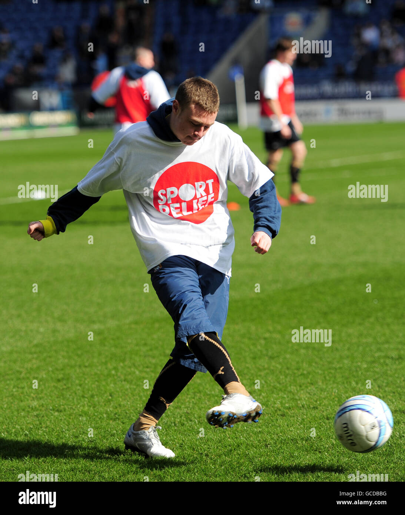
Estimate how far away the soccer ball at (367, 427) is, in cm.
624.6
